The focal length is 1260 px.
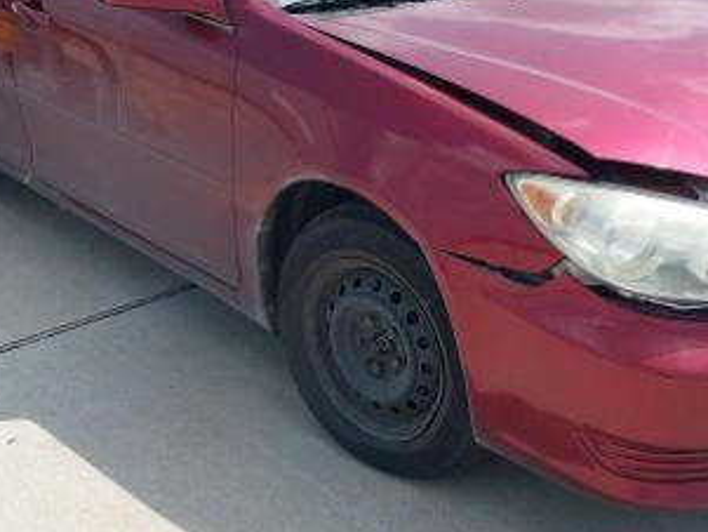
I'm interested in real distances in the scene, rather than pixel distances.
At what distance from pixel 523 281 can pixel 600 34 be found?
80 cm

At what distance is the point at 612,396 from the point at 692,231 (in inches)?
14.4

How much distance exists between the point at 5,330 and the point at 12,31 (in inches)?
38.6

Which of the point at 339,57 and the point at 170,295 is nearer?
the point at 339,57

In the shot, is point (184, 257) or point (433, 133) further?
point (184, 257)

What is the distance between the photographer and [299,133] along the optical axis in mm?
3048

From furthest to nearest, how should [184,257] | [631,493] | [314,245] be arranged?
[184,257]
[314,245]
[631,493]

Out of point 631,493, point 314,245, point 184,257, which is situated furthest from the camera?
point 184,257

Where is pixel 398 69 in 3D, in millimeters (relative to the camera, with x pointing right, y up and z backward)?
(103, 453, -2879)

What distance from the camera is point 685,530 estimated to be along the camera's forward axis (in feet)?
9.81

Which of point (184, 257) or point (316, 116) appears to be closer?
point (316, 116)

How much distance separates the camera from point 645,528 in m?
3.01

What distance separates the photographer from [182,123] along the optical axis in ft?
11.4

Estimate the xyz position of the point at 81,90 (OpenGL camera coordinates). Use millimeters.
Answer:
(-839, 541, -3884)

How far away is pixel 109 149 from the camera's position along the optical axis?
3.84 meters

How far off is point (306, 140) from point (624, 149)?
0.82 meters

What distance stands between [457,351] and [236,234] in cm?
84

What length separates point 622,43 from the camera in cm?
299

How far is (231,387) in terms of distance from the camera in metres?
3.69

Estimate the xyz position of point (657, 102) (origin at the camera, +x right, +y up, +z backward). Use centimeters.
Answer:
(67, 36, -271)

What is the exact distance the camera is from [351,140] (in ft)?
9.53

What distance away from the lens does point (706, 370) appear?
8.04 ft

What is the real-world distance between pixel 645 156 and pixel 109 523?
1.55 m
